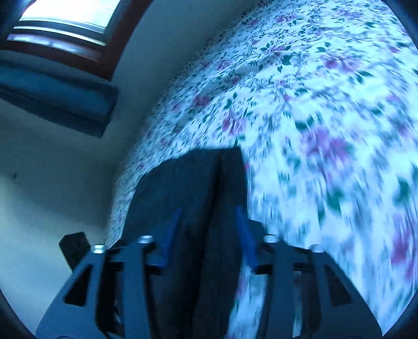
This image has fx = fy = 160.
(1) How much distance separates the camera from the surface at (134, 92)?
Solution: The surface at (134, 92) is at a depth of 600mm.
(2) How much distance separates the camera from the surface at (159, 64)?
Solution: The surface at (159, 64) is at a depth of 481mm.
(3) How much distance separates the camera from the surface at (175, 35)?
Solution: The surface at (175, 35) is at a depth of 379mm.
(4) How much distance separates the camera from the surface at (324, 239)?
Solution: The surface at (324, 239) is at a depth of 82mm.
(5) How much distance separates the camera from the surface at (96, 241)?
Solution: The surface at (96, 241) is at a depth of 968mm.
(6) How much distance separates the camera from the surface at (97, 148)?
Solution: The surface at (97, 148) is at a depth of 983mm.
